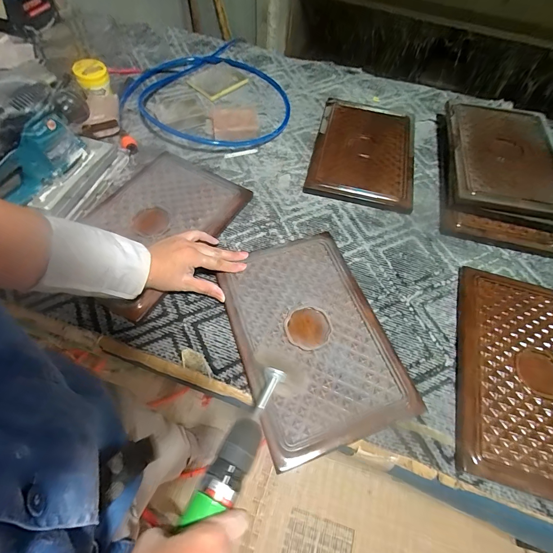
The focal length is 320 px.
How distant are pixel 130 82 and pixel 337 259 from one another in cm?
73.1

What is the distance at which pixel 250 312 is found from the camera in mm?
476

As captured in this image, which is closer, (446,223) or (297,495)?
(446,223)

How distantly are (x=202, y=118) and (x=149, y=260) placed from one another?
1.361ft

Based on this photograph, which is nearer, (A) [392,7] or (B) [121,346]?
(B) [121,346]

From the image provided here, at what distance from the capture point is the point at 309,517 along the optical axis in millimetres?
1039

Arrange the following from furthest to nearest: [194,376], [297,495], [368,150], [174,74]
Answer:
[297,495]
[174,74]
[368,150]
[194,376]

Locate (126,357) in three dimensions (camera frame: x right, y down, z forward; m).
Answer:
(-0.214, 0.115, 0.454)

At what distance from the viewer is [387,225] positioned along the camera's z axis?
0.61 meters

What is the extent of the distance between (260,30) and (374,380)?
2.05 metres

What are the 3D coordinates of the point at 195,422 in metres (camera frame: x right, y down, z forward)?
(-0.291, 0.526, 1.144)

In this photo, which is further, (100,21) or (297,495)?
(297,495)

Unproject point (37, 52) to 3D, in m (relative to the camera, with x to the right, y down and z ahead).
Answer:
(-0.619, -0.582, 0.825)

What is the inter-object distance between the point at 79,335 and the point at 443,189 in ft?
2.34

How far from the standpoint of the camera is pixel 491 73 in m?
1.81

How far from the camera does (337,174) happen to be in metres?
0.65

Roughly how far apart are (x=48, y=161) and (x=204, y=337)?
379mm

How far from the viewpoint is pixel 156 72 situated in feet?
2.74

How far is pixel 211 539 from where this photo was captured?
0.876 ft

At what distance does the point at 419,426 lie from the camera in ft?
1.37

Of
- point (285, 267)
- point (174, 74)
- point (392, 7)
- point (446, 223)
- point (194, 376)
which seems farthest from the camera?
point (392, 7)

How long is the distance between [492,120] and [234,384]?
0.74m

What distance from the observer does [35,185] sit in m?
0.52
